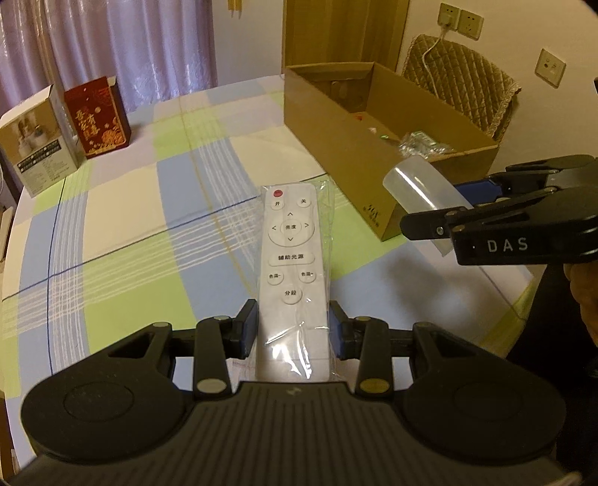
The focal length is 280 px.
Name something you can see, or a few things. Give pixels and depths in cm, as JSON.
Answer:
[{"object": "white remote", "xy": [292, 269], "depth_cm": 16.2}, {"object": "checked tabletop", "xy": [123, 232], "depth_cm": 35.5}]

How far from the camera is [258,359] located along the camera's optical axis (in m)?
0.13

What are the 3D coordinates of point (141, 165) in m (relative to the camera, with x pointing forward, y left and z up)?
(0.448, 0.284, 0.136)

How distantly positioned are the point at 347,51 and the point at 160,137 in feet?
2.16

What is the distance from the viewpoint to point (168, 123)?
1.772ft

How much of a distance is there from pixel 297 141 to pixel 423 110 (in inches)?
9.73

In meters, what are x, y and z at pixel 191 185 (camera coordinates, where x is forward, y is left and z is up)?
(0.417, 0.165, 0.085)

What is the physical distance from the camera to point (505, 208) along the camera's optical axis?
0.370ft

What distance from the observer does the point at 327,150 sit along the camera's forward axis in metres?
0.41

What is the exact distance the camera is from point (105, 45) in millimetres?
887

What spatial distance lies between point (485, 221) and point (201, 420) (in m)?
0.14

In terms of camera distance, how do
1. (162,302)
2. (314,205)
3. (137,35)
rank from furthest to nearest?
(137,35) > (162,302) > (314,205)

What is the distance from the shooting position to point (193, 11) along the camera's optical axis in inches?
38.80

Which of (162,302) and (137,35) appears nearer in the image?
(162,302)

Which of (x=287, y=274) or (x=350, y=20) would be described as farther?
(x=350, y=20)

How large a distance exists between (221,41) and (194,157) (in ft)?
3.33

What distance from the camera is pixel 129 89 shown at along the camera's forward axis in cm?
114.6

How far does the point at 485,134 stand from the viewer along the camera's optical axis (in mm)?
335
